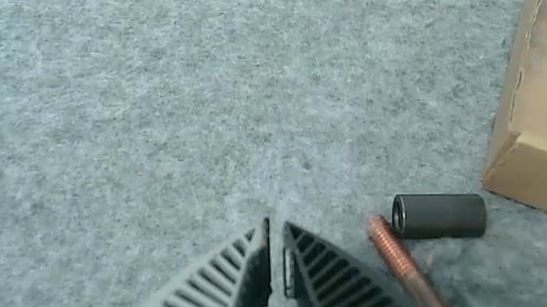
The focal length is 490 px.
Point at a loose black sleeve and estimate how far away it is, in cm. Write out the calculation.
Position in the image: (440, 214)
Opposite edges: (391, 217), (486, 215)
Apparent span = √((486 - 391)² + (217 - 215)²) = 95 px
Physical span ≈ 3.6 cm
Depth = focal length · physical span / apparent span = 490 · 3.6 / 95 = 18.6 cm
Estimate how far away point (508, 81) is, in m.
0.23
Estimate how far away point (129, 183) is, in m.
0.21
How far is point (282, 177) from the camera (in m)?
0.21
